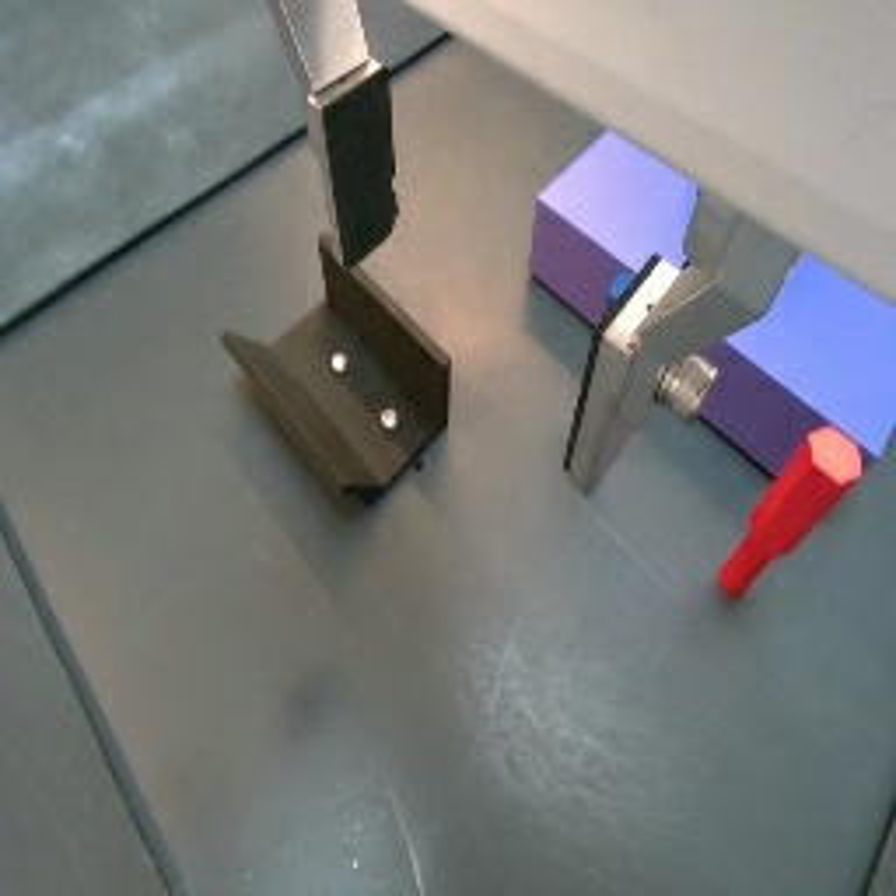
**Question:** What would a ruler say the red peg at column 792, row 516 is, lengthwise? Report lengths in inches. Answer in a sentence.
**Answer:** Taking its longest dimension, the red peg at column 792, row 516 measures about 4 inches.

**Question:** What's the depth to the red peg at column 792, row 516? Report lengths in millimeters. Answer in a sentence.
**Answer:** The red peg at column 792, row 516 has a depth from the camera of 246 millimeters.

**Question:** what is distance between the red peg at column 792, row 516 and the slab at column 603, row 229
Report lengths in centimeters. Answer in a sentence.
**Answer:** Measured point to point, the red peg at column 792, row 516 and the slab at column 603, row 229 are 18 centimeters apart.

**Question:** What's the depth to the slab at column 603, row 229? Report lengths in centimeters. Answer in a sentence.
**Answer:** The camera is separated from the slab at column 603, row 229 by 36 centimeters.

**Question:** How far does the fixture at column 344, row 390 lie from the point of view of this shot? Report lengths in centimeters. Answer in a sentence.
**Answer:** Along the camera's viewing axis, the fixture at column 344, row 390 is 36 centimeters out.

